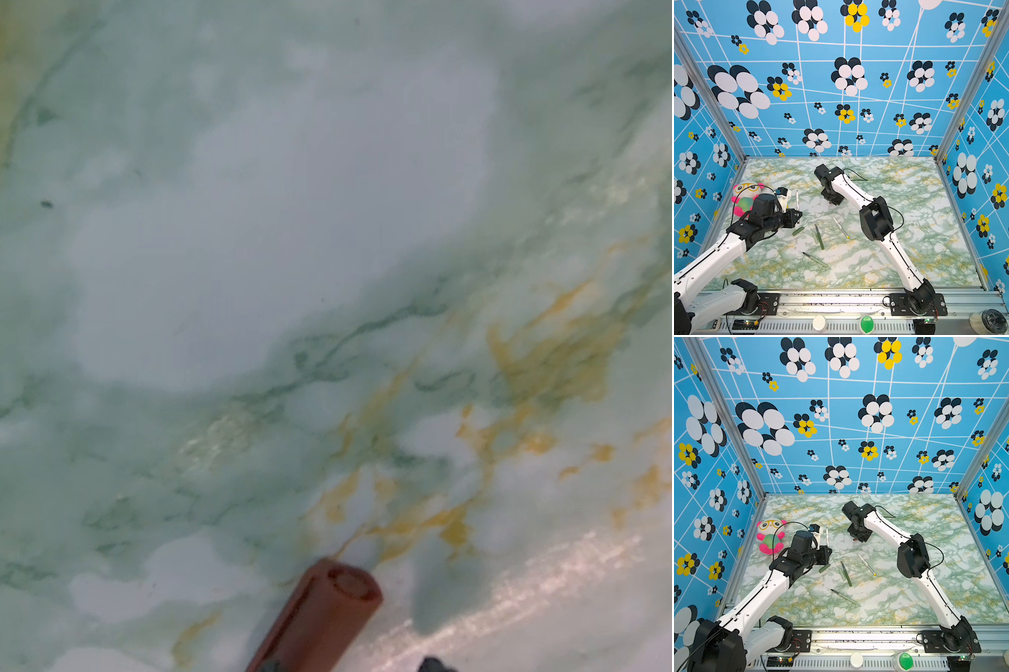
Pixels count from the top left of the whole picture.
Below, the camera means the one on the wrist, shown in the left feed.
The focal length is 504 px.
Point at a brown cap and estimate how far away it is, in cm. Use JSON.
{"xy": [328, 625], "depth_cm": 9.7}
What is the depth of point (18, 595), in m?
0.114
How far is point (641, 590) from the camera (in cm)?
9.7
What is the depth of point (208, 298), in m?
0.092
